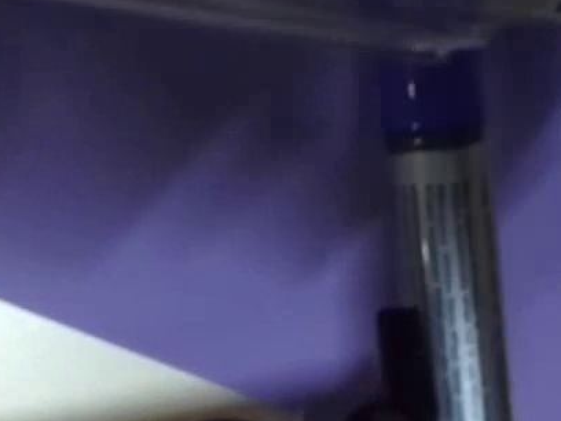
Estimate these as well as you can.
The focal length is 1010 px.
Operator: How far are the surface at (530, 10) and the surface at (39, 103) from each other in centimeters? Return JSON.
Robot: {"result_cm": 8.2}
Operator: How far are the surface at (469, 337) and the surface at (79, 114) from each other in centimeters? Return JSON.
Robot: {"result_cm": 7.6}
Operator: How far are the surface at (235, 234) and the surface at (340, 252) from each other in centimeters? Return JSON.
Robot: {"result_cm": 2.2}
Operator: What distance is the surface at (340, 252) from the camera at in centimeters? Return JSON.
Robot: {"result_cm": 19.9}
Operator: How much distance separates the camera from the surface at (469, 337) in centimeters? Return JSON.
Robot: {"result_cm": 16.8}
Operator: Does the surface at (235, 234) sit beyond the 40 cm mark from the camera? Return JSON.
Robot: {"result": false}
